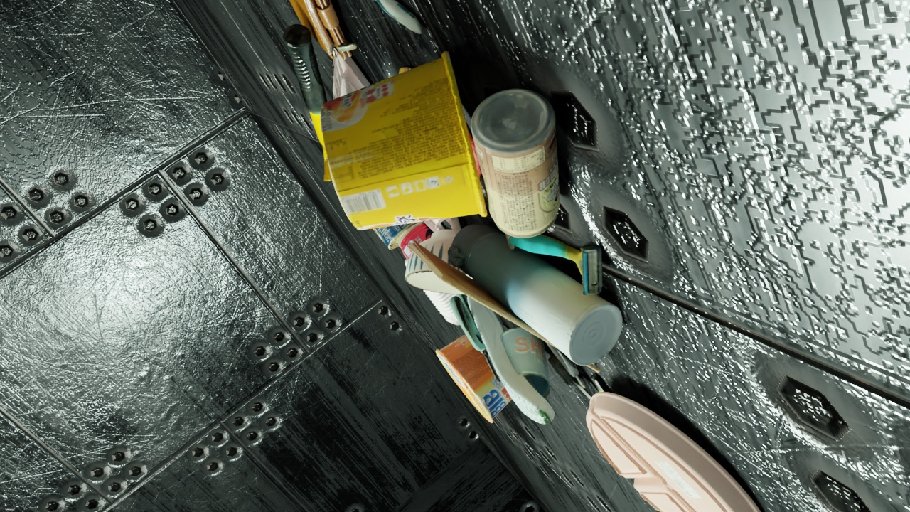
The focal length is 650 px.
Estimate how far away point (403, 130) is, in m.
0.482
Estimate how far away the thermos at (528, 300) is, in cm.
66.7
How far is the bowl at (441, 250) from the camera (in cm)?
85.1
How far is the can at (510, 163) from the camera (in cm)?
49.1
